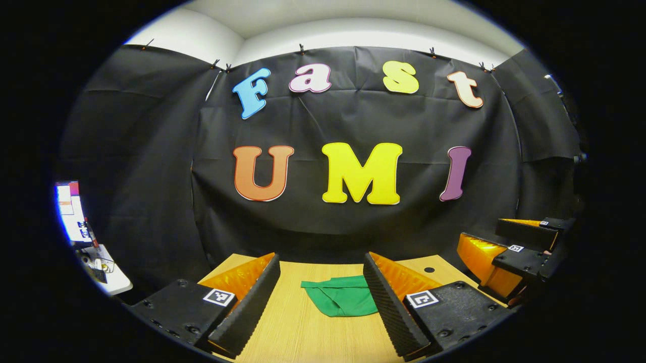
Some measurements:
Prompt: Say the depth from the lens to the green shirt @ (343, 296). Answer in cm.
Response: Around 41.5cm.

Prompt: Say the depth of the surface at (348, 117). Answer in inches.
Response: Around 24.7in.

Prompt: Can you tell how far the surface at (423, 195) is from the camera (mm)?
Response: Around 615mm.

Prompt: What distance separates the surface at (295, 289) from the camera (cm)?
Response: Around 45.5cm.

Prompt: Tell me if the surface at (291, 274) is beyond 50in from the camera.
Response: No.

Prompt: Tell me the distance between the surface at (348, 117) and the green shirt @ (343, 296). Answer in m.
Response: Around 0.781m.

